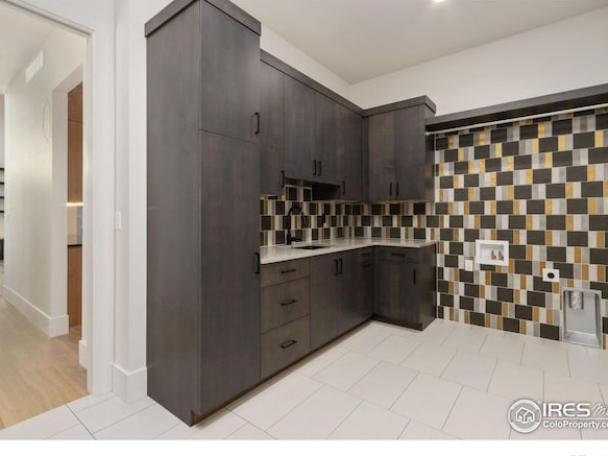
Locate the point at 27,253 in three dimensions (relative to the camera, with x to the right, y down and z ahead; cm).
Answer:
(-318, 29, 357)

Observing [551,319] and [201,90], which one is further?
[551,319]

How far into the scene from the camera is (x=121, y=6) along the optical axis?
199 centimetres

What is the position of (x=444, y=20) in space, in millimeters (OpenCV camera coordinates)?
(1274, -1876, 2831)

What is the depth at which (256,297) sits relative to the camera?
77.3 inches

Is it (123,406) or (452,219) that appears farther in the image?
(452,219)

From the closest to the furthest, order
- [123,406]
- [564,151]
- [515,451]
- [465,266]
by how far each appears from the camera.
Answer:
[515,451], [123,406], [564,151], [465,266]

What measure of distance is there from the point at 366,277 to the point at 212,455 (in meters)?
2.16

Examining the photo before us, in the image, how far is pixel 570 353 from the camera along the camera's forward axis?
2609 millimetres

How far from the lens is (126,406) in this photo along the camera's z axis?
73.5 inches

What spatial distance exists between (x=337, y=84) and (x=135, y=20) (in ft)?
8.37

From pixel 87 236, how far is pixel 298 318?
155 cm

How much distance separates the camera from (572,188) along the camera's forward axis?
2.79 m

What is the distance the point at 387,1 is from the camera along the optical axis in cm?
258

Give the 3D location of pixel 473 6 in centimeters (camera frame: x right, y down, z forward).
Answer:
(143, -186, 264)

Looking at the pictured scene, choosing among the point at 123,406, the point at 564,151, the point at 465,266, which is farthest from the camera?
the point at 465,266

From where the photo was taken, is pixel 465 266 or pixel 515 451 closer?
pixel 515 451

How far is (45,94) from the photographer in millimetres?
3225

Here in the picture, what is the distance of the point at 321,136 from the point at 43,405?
2.87 metres

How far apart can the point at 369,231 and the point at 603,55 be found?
2634mm

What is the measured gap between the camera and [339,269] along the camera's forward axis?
9.23ft

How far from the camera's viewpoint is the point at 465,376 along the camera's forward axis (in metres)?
2.24

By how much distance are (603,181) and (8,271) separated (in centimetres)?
665
